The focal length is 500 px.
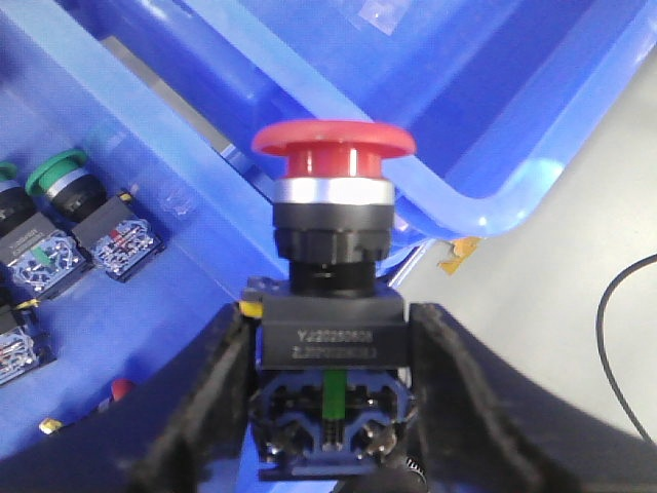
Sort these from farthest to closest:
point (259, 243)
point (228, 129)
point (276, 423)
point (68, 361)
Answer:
point (68, 361) > point (228, 129) > point (259, 243) > point (276, 423)

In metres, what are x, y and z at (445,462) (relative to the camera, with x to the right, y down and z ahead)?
(0.020, 0.042, 0.089)

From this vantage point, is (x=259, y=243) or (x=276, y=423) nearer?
(x=276, y=423)

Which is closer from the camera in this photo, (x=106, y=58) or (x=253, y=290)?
(x=253, y=290)

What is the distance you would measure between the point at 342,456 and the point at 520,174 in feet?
0.452

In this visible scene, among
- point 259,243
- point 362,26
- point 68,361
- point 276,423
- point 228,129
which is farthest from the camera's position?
point 362,26

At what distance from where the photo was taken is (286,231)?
0.106 meters

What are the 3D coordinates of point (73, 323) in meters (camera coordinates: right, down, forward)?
(-0.151, 0.059, 0.300)

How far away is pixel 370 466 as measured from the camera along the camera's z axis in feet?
0.347

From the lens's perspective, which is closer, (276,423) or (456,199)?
(276,423)

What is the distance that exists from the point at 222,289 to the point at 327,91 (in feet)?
0.560

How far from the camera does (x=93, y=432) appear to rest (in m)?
0.065

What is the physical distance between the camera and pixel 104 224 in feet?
0.939

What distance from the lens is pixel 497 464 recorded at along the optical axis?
69mm

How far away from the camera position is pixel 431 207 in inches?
7.46

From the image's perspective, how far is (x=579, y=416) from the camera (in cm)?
6.8

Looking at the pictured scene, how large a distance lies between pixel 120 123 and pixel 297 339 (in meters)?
0.117

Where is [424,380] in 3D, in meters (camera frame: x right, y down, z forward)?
(0.019, 0.031, 0.099)

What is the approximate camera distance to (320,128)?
98 millimetres

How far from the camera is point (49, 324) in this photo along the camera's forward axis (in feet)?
0.977

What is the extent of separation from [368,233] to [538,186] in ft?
0.401

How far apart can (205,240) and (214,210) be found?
0.234 feet
